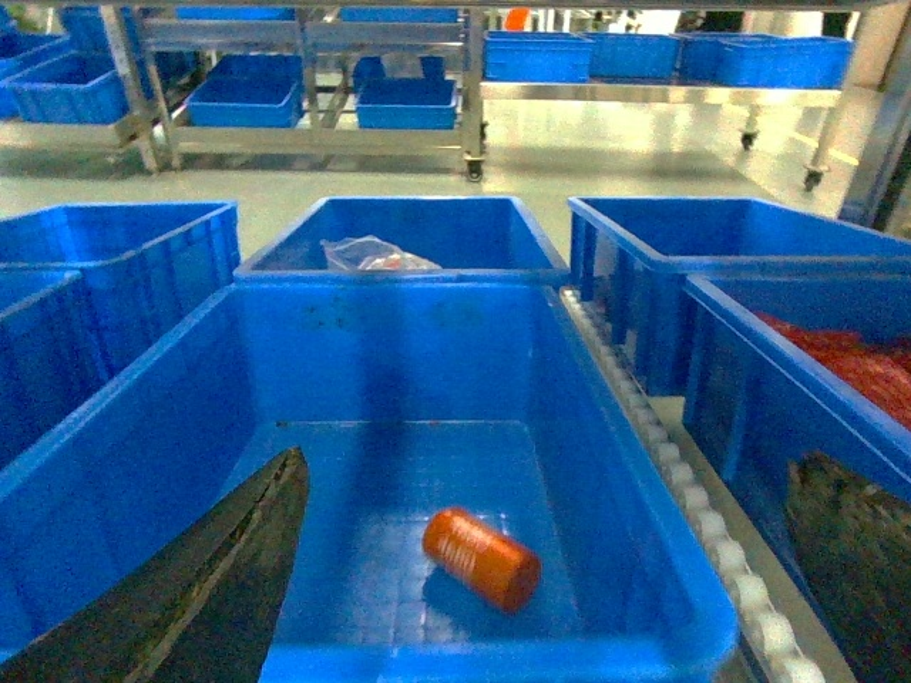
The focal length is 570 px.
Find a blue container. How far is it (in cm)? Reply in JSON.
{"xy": [481, 238], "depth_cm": 97.2}
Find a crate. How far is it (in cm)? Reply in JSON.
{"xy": [636, 248], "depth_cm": 64.7}
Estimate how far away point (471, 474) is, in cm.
55.4
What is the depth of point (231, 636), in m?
0.073
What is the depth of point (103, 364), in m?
0.615
